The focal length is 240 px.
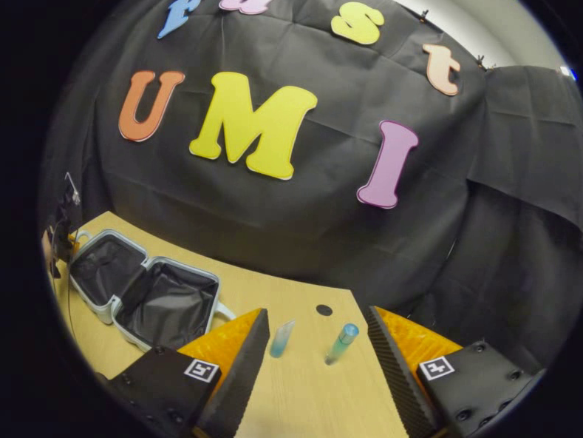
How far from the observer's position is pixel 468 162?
71.3cm

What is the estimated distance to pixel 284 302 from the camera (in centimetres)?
67.2

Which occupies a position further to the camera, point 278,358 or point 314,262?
point 314,262

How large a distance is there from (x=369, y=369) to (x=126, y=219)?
38.74 inches

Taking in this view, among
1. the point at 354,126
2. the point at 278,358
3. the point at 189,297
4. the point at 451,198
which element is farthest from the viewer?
the point at 451,198

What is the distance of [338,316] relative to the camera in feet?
2.160

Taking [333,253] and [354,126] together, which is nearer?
[354,126]

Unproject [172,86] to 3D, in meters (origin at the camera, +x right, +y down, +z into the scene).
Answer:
(-0.454, -0.524, 0.636)

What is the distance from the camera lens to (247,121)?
65.2 cm

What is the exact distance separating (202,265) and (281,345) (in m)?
0.427

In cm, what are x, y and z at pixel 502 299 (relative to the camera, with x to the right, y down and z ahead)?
(73.0, 34.8, 52.6)

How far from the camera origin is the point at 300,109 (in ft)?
2.103

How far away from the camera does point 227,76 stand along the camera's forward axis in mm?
613

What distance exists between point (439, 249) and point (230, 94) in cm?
101.8

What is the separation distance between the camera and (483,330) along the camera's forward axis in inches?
21.65

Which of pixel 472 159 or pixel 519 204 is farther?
pixel 472 159

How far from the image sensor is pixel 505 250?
0.567 metres

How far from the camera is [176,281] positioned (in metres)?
0.570

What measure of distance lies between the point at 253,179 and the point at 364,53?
0.642 metres

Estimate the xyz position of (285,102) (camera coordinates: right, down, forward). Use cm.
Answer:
(-2.8, -40.4, 63.7)

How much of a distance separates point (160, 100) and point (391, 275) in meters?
1.157

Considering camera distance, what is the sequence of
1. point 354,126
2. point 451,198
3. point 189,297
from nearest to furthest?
point 189,297 → point 354,126 → point 451,198

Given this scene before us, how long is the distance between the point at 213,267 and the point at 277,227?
0.891 feet
